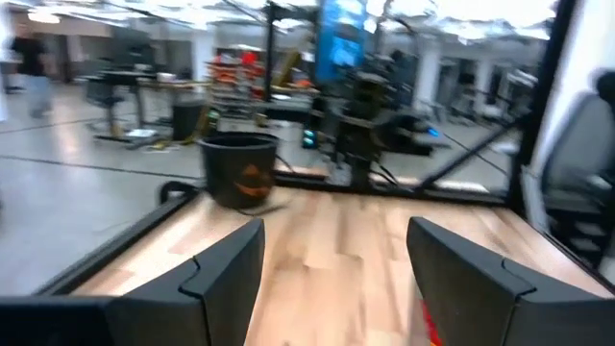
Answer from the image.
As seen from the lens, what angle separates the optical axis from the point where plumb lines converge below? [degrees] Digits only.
71

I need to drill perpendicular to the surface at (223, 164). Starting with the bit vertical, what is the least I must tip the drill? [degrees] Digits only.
85

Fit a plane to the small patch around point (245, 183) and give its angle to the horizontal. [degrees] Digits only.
86

